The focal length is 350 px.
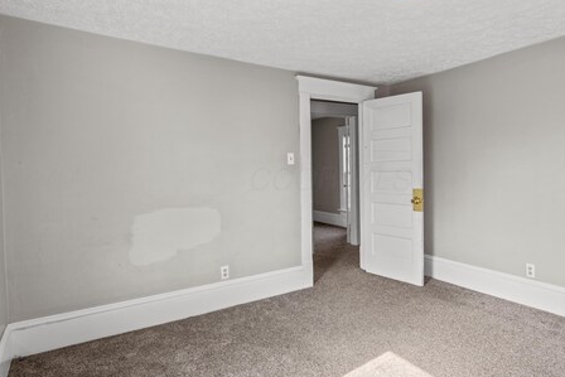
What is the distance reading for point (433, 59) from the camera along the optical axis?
3255 mm

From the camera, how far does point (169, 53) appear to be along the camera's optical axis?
316 centimetres

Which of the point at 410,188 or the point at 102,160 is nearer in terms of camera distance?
the point at 102,160

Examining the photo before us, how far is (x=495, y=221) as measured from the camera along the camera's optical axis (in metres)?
3.23

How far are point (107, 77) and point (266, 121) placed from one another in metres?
1.39

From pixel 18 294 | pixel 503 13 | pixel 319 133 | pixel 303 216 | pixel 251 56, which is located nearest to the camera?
pixel 503 13

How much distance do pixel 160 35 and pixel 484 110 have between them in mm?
3010

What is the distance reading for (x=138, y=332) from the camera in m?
3.04

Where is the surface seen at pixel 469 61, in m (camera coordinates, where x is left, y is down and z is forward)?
(-1.88, -1.28, 3.26)

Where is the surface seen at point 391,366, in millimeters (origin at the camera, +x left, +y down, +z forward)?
(-715, 1149, 2232)

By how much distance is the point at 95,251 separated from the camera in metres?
2.97

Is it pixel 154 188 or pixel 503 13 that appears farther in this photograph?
pixel 154 188

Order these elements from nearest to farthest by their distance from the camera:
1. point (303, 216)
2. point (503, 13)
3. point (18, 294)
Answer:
point (503, 13), point (18, 294), point (303, 216)

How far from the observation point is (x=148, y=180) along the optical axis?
10.3 feet

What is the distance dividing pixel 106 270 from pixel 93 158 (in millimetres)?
883

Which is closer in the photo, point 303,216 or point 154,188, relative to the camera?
point 154,188

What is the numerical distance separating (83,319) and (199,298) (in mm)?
853

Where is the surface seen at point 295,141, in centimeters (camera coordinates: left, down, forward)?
(-16, -51, 379)

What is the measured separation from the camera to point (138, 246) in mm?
3104

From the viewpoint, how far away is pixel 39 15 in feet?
8.54

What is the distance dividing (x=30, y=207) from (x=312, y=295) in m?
2.43

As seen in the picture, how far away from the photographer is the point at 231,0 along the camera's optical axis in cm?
221

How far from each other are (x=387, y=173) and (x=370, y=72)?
1153 mm
